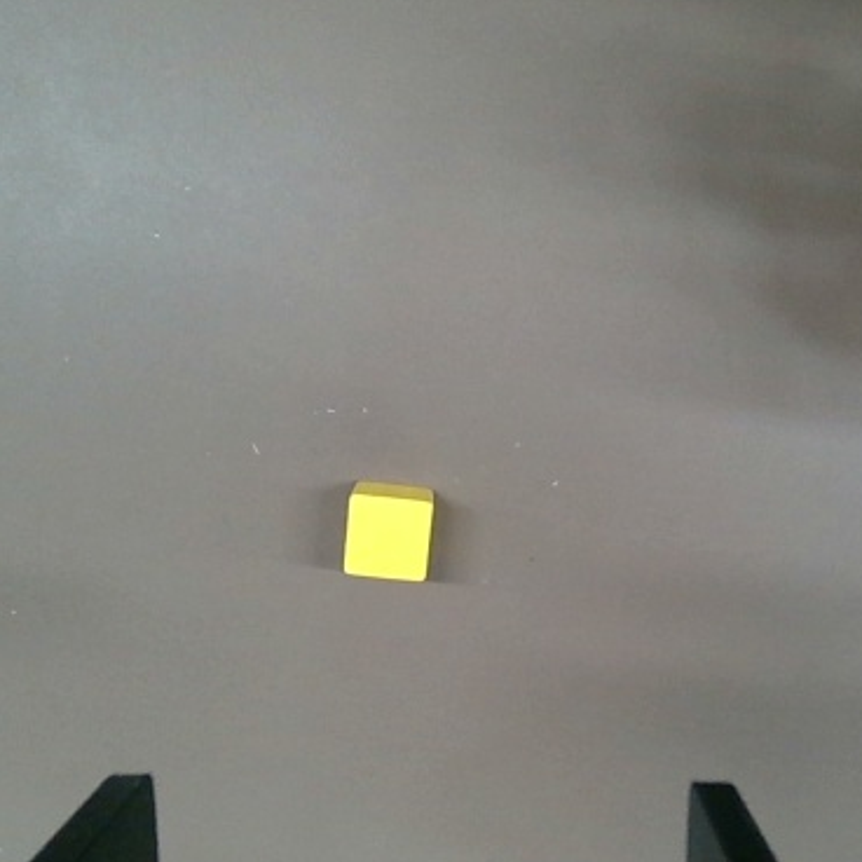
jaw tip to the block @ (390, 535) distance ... 36.5 centimetres
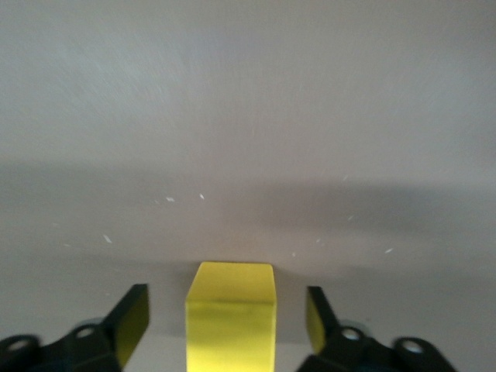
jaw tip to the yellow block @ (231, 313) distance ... 1.0 centimetres
